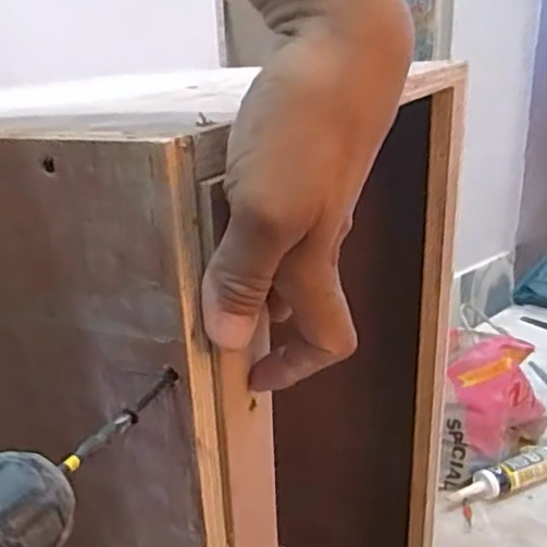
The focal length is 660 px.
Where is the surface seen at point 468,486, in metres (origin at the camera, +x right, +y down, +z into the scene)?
(0.315, 0.347, 1.070)

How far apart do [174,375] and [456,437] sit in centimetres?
91.2

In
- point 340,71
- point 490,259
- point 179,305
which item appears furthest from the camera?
point 490,259

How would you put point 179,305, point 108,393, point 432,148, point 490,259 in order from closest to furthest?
point 179,305
point 108,393
point 432,148
point 490,259

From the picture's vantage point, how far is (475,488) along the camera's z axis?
1.067 meters

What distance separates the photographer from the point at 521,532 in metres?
0.999

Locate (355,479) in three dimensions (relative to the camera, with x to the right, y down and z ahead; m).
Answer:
(0.111, 0.281, 0.893)

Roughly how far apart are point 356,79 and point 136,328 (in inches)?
5.17

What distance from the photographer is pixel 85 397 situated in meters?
0.295

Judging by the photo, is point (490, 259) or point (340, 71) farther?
point (490, 259)

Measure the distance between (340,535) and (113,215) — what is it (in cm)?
78.4

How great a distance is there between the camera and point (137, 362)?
0.281 meters

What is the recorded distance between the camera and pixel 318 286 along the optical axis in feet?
0.887

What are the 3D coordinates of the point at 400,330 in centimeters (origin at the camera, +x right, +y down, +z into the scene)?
(15.7, 7.1, 82.6)

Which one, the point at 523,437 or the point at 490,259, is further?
the point at 490,259

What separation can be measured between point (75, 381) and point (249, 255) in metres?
0.109

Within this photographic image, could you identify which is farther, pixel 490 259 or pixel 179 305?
pixel 490 259

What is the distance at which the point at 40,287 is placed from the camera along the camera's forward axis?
0.955 ft

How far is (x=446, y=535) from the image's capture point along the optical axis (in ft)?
3.306

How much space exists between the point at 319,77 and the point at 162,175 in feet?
0.216

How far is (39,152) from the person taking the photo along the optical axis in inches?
10.58

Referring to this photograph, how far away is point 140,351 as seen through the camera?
27.8cm

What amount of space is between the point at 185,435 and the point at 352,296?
579mm
